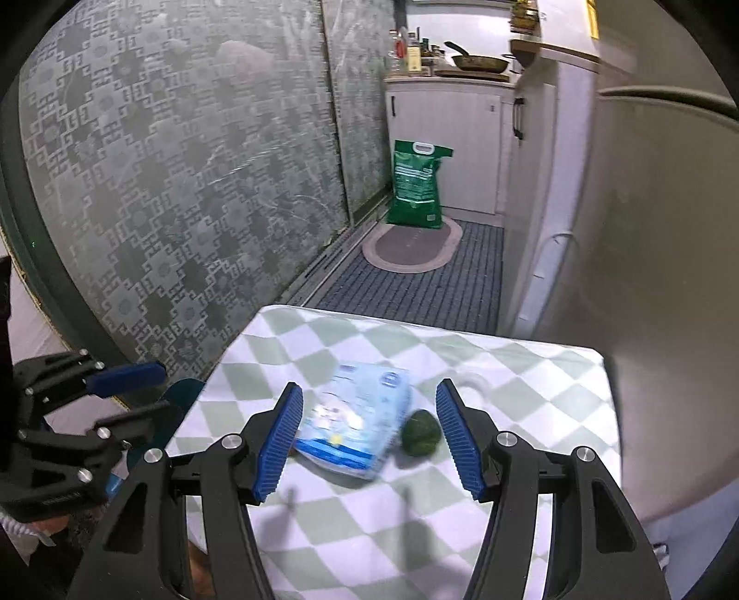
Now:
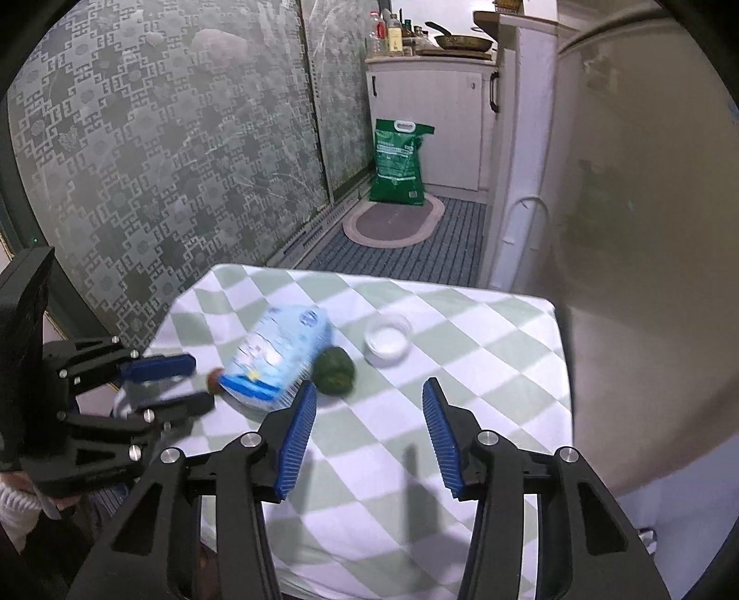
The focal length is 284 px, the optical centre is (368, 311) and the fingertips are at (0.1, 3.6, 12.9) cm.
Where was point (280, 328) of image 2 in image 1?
[357, 388]
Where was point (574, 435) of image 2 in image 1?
[622, 476]
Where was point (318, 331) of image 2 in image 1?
[402, 393]
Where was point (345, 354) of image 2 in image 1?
[434, 418]
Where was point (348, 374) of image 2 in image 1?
[437, 436]
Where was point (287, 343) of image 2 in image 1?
[369, 405]
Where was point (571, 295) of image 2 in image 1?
[617, 346]
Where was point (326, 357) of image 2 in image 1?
[417, 422]
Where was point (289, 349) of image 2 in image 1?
[372, 412]
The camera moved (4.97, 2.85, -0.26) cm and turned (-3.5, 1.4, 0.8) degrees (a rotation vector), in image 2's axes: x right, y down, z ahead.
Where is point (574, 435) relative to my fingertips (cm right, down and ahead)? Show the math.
Match in image 1: (622, 476)
Lens distortion: too large to triangulate
Depth by eye ~ 11.7 cm
Right of the camera ~ 11.6 cm
Down from the camera ~ 7.0 cm
Offset = (right, down, depth) - fingertips = (11.6, 7.0, 11.7) - (0.1, 3.6, 12.9) = (11.5, 3.4, -1.2) cm
Between the fingers? no
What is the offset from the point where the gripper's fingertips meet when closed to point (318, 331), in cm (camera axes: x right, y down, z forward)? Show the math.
Match in image 1: (402, 393)
Lens distortion: small
Corrected for the turn = (402, 393) rotated by (3.5, -1.4, -0.8) degrees = (396, 374)
Disparity in x = 396 - 318 = 78 px
Pixels from centre = 396 - 368 = 28 px
Depth = (focal length * move right - pixels from centre * move ahead) / disparity = (284 * 4.97 - 28 * (-0.26)) / 78 = (1411.48 - (-7.28)) / 78 = 1418.76 / 78 = 18.2 cm
Right of the camera = (x - centre x) * depth / focal length = (318 - 368) * 18.2 / 284 = -3.2 cm
Down from the camera = (y - centre y) * depth / focal length = (331 - 311) * 18.2 / 284 = 1.3 cm
Offset = (right, down, depth) - fingertips = (-3.2, 1.3, 18.2) - (0.1, 3.6, 12.9) = (-3.3, -2.3, 5.3) cm
Between the fingers? no
